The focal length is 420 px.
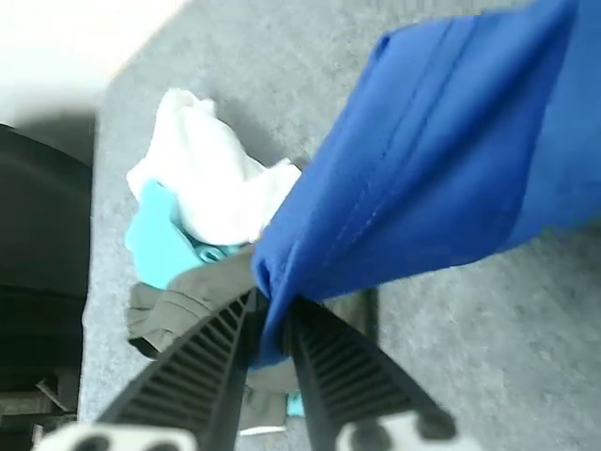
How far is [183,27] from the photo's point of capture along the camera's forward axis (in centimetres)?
46.5

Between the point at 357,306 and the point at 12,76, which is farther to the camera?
the point at 12,76

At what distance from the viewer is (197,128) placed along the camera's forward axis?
0.332 meters

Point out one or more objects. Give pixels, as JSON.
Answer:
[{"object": "blue shirt", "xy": [431, 178]}]

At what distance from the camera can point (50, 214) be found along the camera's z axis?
63.0cm

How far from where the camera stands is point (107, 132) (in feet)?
1.777

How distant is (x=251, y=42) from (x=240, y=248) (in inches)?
8.12

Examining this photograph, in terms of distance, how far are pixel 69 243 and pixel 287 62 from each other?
56.7cm

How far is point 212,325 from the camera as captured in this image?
112 mm

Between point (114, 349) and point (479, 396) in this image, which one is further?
point (114, 349)

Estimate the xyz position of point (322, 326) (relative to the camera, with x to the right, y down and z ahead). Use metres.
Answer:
(0.006, 0.027, 0.113)

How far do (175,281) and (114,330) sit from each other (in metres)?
0.200

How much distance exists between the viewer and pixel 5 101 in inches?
24.45

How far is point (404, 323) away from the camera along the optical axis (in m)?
0.230

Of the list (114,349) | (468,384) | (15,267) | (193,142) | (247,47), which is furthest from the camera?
(15,267)

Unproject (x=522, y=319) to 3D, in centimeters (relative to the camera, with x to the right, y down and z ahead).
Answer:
(10.1, 4.2, 19.2)

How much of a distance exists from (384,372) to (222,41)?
39.0cm

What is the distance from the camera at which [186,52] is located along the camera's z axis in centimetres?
44.9
